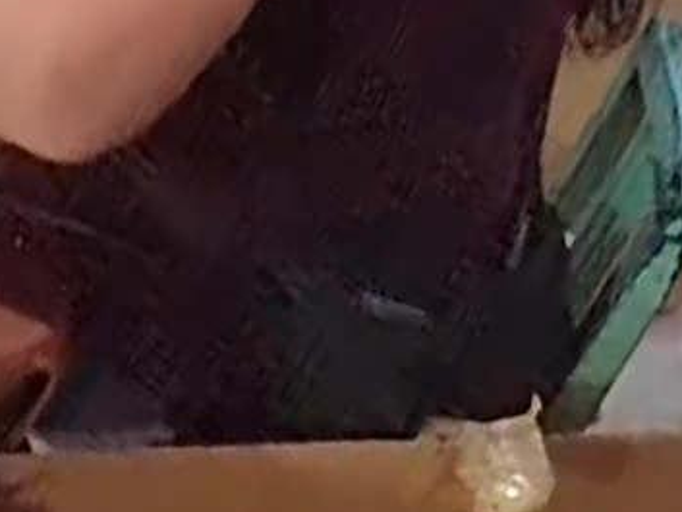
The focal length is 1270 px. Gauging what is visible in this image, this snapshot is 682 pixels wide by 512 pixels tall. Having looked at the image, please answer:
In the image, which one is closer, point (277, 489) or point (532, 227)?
point (277, 489)

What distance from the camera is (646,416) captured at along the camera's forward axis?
5.139ft

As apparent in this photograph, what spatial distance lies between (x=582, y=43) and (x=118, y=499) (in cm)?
42.2

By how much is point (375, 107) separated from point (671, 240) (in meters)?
0.20

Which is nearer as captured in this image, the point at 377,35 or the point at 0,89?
the point at 0,89

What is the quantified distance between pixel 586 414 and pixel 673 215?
155mm

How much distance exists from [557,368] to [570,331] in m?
0.03

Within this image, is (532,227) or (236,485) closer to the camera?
(236,485)

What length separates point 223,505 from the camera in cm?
70.8

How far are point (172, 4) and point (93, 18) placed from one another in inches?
1.74

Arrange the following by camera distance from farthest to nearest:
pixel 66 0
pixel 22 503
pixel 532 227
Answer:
1. pixel 532 227
2. pixel 22 503
3. pixel 66 0

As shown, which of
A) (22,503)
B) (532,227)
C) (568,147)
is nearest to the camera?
(22,503)

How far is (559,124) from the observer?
941mm

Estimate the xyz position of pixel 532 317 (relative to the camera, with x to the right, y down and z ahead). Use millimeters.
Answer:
(124, 40, 836)

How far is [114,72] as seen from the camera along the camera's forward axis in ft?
1.91

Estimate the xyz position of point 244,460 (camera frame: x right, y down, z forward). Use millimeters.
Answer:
(-53, 112, 692)

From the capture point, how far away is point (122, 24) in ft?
1.90

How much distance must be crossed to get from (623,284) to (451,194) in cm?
12.1

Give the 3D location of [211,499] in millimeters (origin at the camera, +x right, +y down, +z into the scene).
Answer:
(-72, 136, 704)

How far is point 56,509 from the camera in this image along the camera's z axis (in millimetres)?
677

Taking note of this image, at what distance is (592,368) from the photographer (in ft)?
2.76

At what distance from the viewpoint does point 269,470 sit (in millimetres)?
705

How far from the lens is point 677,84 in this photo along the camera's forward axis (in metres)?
0.89
